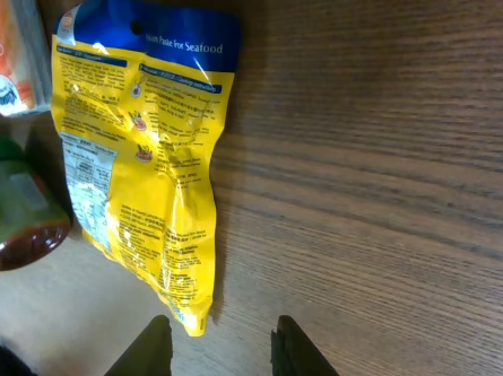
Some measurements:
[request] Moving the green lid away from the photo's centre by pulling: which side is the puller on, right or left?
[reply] left
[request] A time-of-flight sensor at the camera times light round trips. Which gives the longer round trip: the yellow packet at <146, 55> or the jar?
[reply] the jar
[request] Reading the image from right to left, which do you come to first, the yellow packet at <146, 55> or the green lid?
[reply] the yellow packet
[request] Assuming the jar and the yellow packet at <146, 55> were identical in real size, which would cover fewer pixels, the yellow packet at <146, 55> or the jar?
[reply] the jar
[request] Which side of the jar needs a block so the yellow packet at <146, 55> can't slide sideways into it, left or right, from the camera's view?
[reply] right
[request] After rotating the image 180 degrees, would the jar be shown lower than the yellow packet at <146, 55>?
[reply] no
